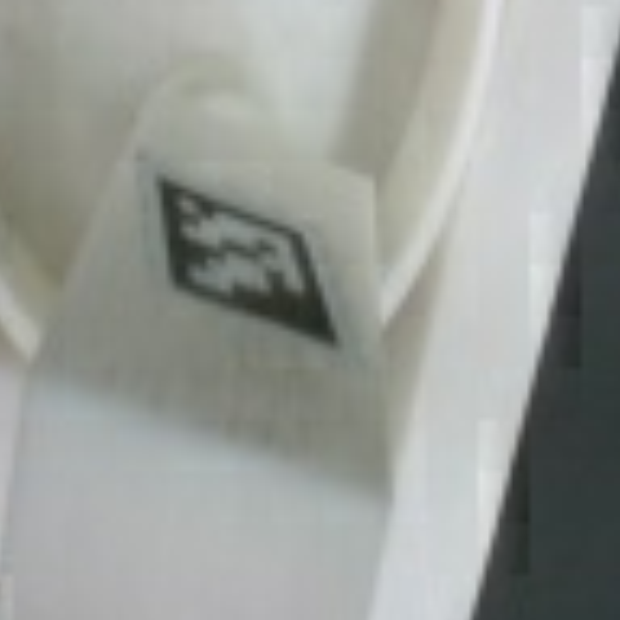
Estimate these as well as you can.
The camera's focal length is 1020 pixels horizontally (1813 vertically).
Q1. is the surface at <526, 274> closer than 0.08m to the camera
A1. no

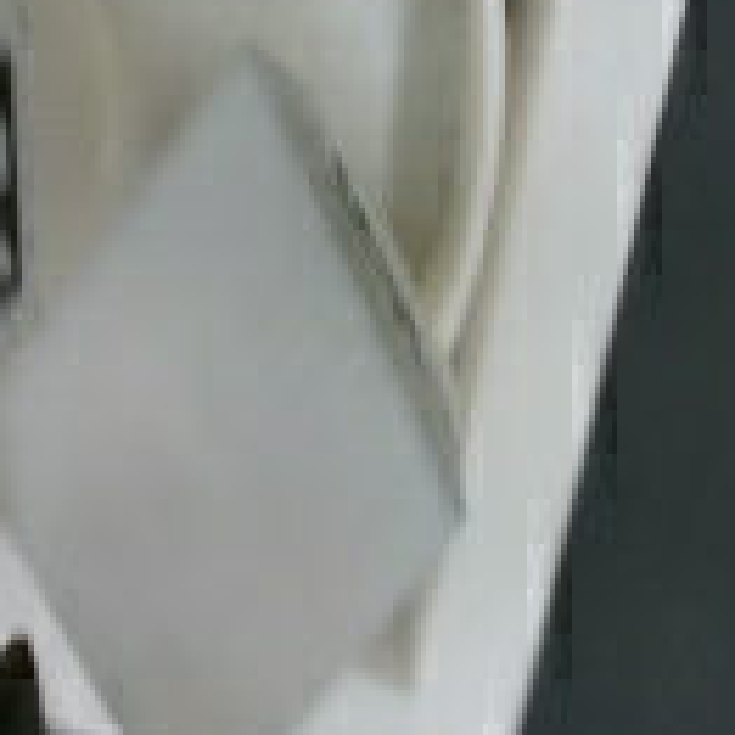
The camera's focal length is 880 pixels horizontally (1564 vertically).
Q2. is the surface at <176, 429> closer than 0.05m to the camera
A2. no

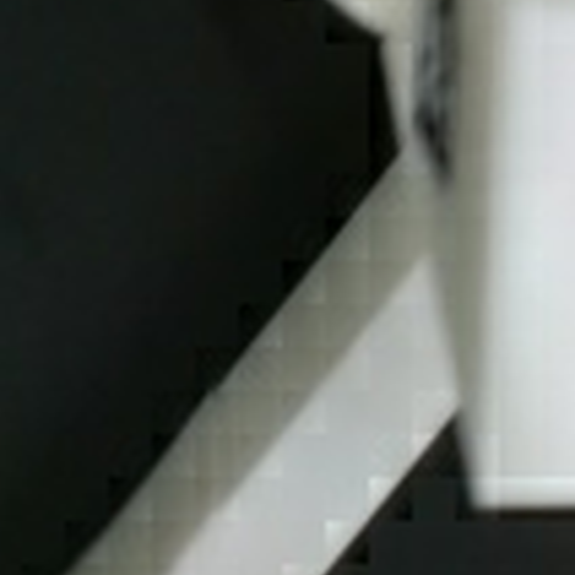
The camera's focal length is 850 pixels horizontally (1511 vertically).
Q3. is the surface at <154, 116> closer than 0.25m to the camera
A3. yes

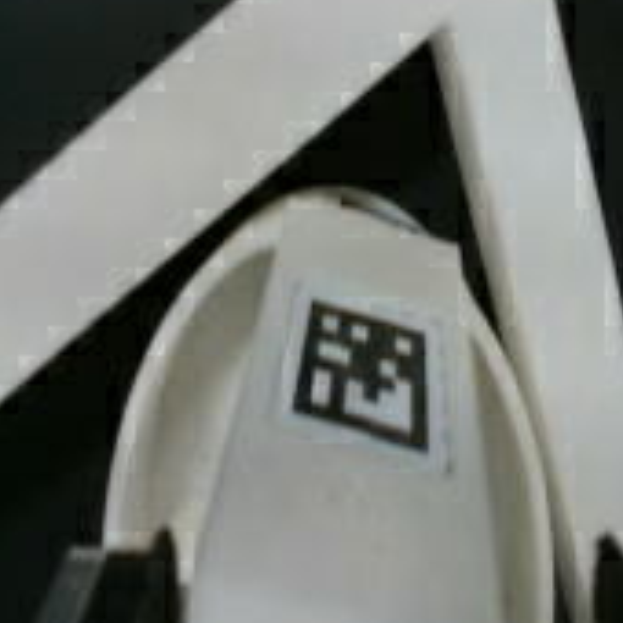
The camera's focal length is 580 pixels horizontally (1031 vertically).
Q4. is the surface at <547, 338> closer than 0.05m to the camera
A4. no

